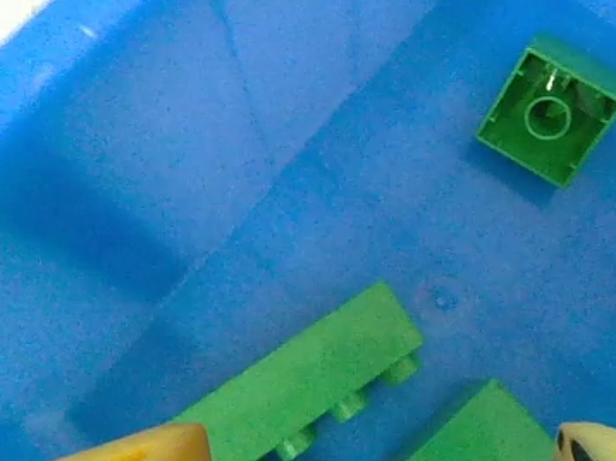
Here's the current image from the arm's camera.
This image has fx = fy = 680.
Looking at the picture, what's the actual width of the green lego at [561, 98], in centimetres?
=> 3.1cm
What depth would a depth sensor at the camera report for the green lego at [561, 98], in centimetres?
=> 19.5cm
